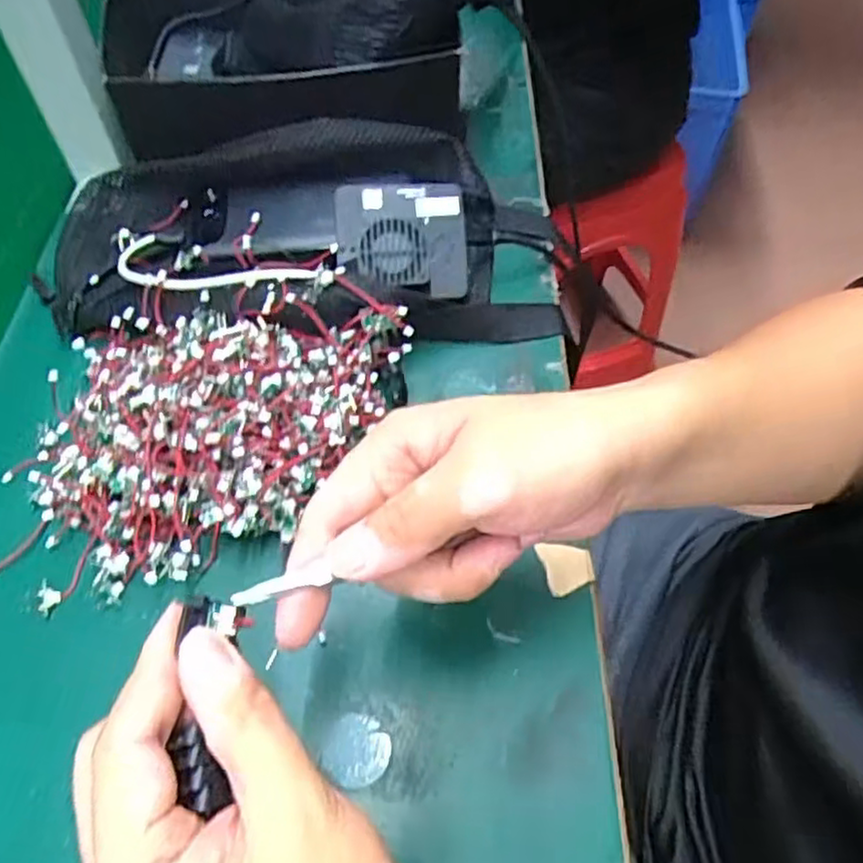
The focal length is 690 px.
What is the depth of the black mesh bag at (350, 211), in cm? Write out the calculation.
Opposite edges: (62, 225), (548, 236)
Physical span ≈ 30.8 cm
Span in pixels = √((548 - 62)² + (236 - 225)²) = 486 px
Depth = focal length · physical span / span in pixels = 690 · 30.8 / 486 = 43.7 cm
